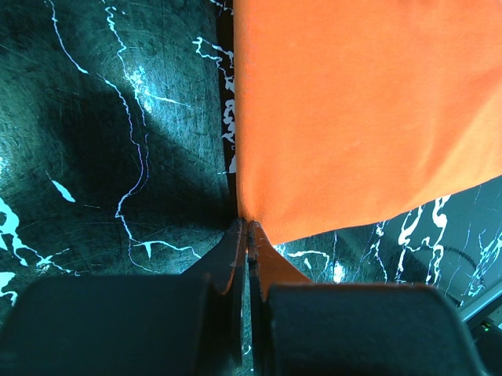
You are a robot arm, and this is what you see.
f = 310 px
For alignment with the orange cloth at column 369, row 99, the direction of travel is right.
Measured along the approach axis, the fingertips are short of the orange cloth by 5.3 centimeters.
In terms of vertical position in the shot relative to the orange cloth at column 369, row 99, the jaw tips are further down.
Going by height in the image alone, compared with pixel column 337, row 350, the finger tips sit higher.
